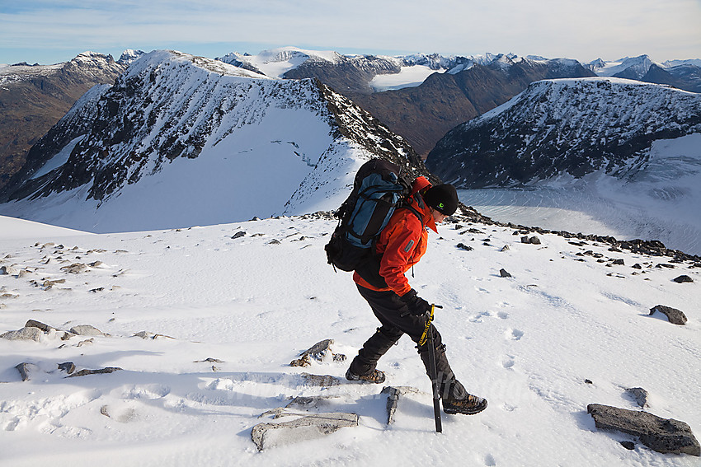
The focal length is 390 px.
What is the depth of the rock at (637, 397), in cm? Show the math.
Endpoints: (630, 387), (647, 406)
True size ≈ 26.4 cm
Size in the image = √((647 - 630)² + (406 - 387)²) = 25 px
Depth = focal length × true size / size in the image = 390 × 26.4 / 25 = 411.8 cm
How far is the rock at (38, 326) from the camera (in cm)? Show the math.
Endpoints: (26, 321), (55, 329)
True size ≈ 36.5 cm
Size in the image = √((55 - 26)² + (329 - 321)²) = 30 px
Depth = focal length × true size / size in the image = 390 × 36.5 / 30 = 474.5 cm
